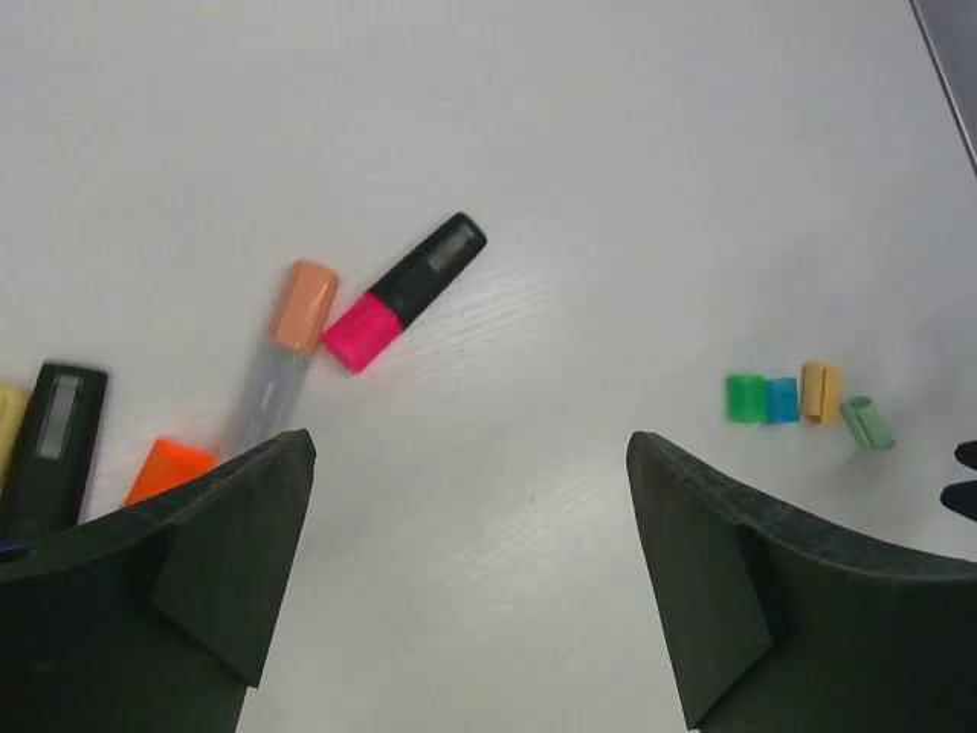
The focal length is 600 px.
How far laterally do the gripper fingers have to travel to be aligned with the highlighter at column 419, row 278 in meters?
=> left by 0.031 metres
What about the pink cap at column 368, row 327, within 0.07 metres of the jaw tips?
=> no
At what distance from the camera does the highlighter at column 419, row 278 appear in meters?
=> approximately 0.301 metres
